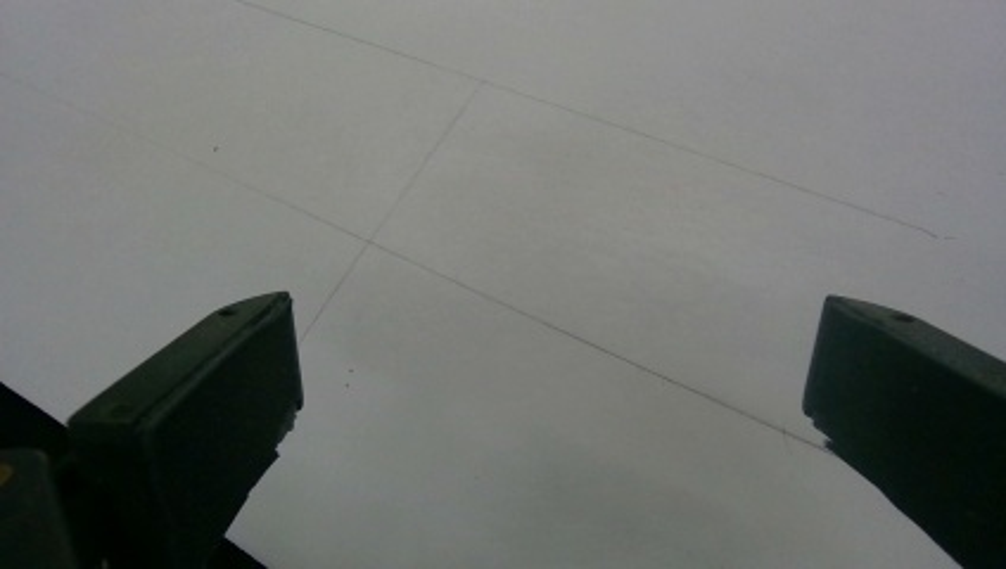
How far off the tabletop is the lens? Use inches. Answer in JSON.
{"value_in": 6.8}
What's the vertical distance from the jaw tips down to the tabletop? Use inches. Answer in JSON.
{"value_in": 2.7}
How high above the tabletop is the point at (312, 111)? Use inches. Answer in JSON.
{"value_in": 0.0}
